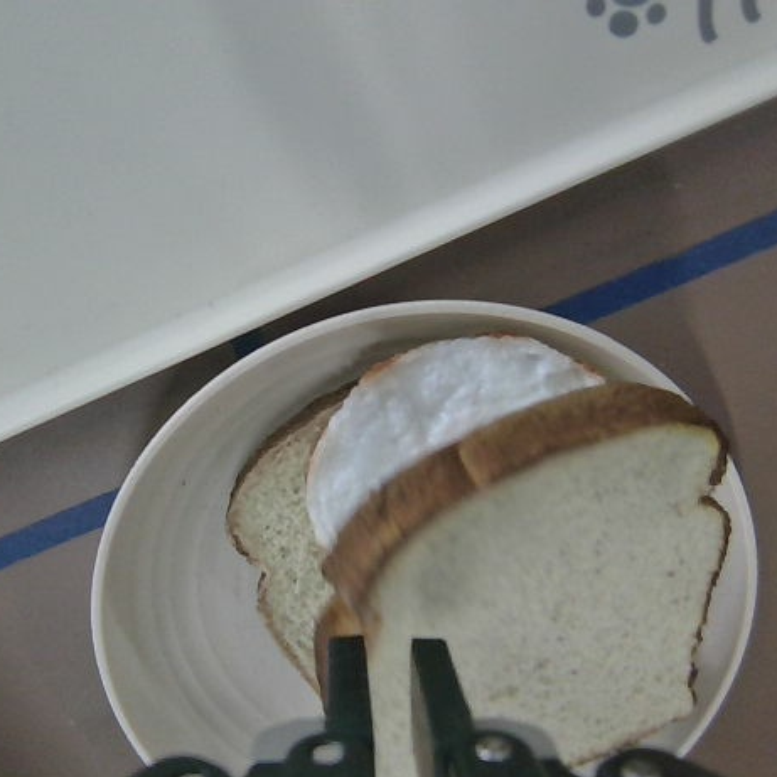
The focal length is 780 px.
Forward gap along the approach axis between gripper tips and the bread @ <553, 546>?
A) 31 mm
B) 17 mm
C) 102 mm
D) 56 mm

A) 31 mm

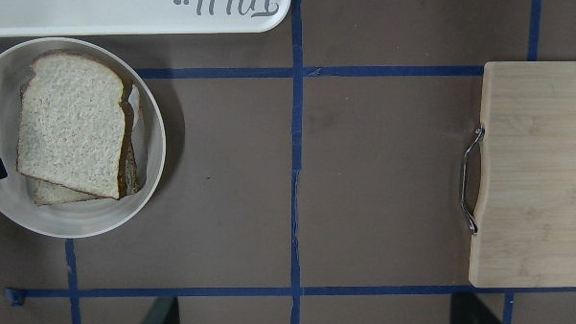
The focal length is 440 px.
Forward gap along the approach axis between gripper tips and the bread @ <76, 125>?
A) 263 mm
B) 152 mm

A) 263 mm

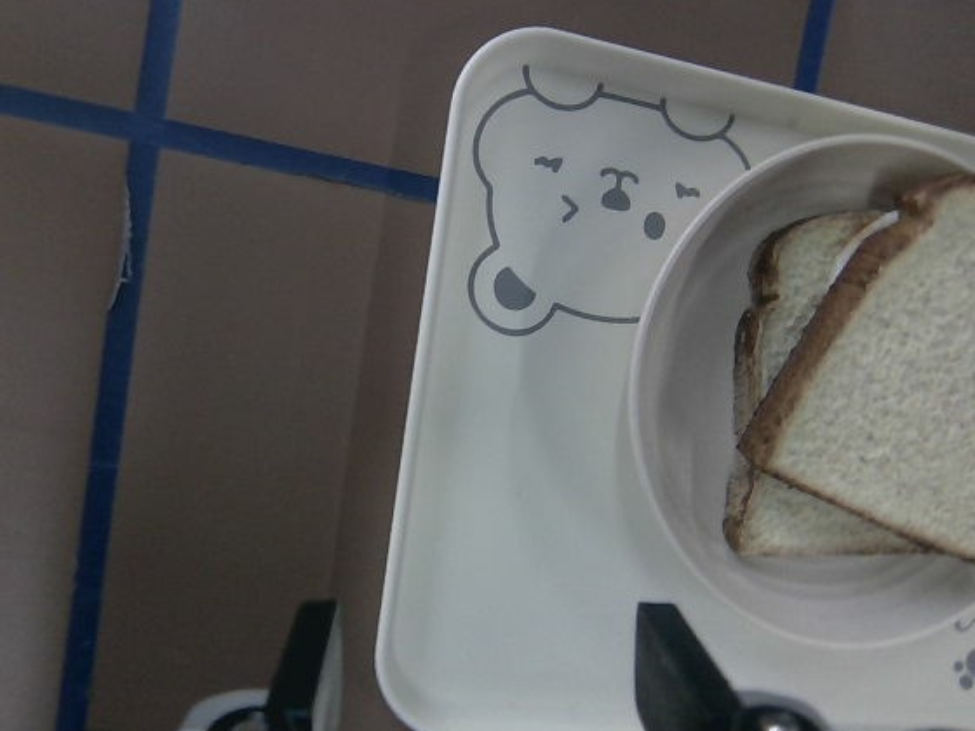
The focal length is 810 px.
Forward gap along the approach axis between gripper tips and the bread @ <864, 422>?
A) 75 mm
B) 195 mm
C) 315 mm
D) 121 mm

D) 121 mm

